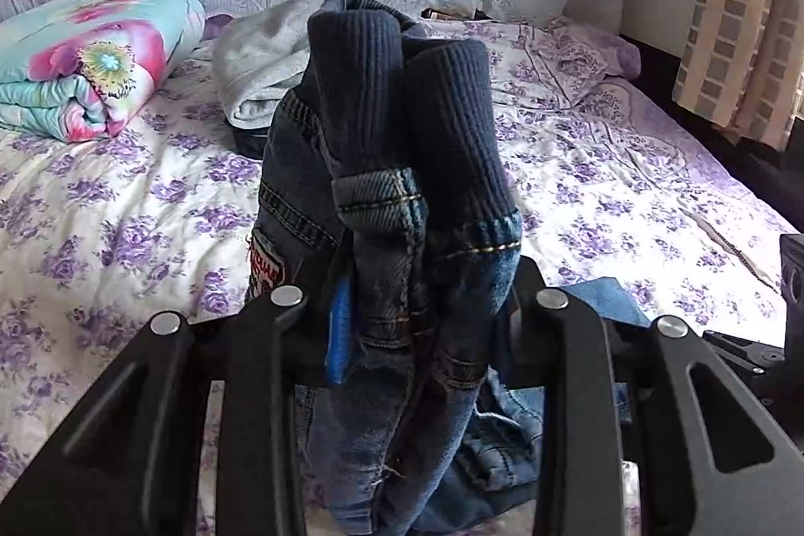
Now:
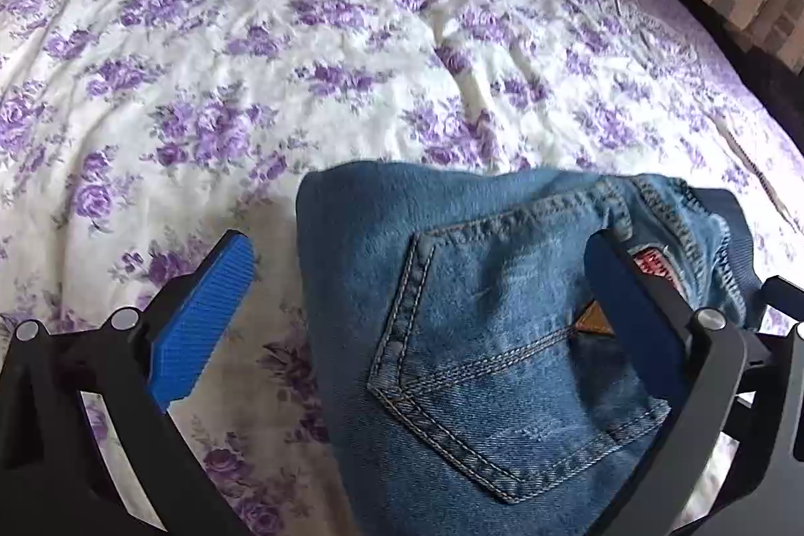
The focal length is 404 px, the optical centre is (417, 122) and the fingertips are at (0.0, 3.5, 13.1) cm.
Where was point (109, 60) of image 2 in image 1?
[209, 207]
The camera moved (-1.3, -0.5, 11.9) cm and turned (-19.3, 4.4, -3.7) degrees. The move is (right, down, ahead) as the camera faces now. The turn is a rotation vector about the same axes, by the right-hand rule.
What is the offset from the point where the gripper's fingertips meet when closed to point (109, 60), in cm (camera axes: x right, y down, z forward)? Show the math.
In image 1: (209, 207)
Lens distortion: too large to triangulate
Depth by eye ≈ 22.8 cm
Right of the camera ≈ -22.4 cm
Down from the camera ≈ -4.5 cm
From the fingertips = (right, down, depth) − fingertips = (-22.4, -4.5, 22.8) − (0.0, 3.5, 13.1) = (-22.4, -8.0, 9.7) cm
Between the fingers? no
